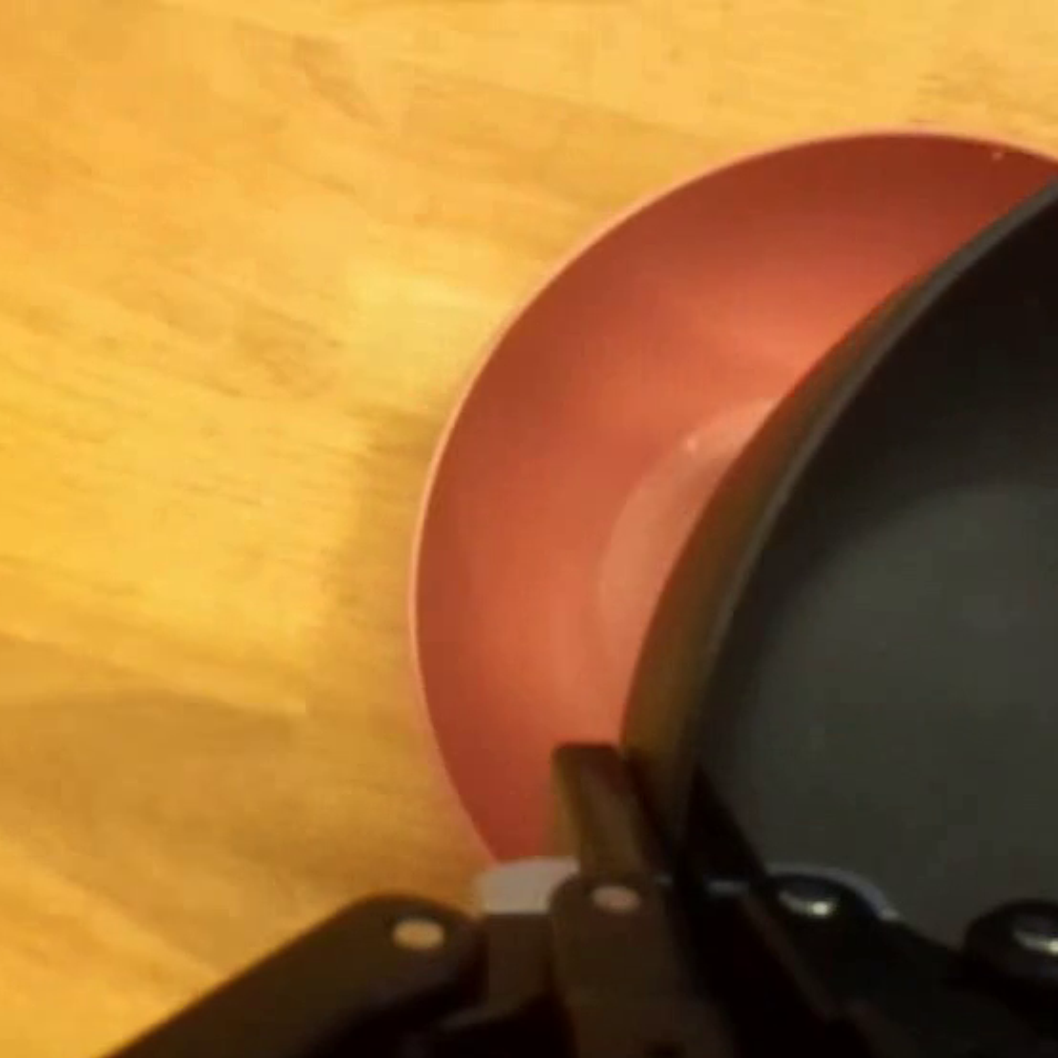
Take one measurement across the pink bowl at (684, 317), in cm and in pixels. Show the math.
Actual span ≈ 13.6 cm
Opposite edges: (428, 711), (873, 133)
Span in pixels = √((873 − 428)² + (711 − 133)²) = 729 px
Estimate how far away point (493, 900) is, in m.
0.14
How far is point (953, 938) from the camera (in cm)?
20.0
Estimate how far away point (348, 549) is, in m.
0.33
